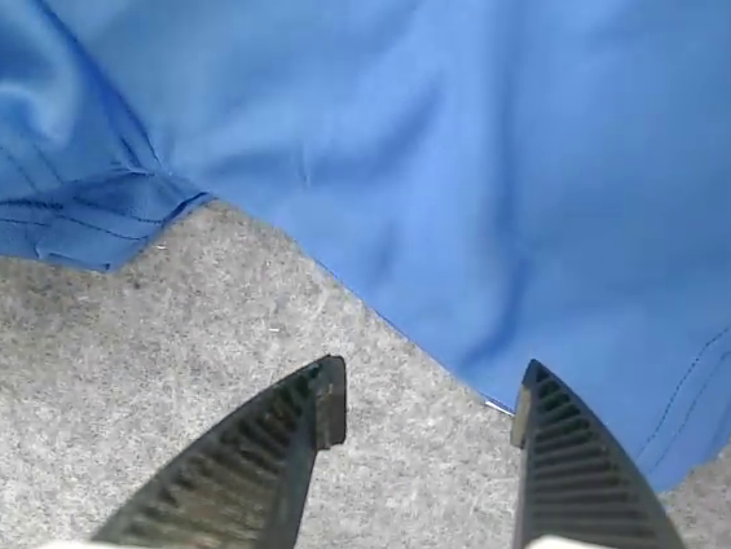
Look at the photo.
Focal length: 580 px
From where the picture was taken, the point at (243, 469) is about 9.3 cm away.
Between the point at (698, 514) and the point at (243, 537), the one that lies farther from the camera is the point at (698, 514).
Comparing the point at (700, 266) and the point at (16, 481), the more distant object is the point at (16, 481).
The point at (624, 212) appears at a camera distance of 18.3 cm.
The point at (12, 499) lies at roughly 23.2 cm from the camera.
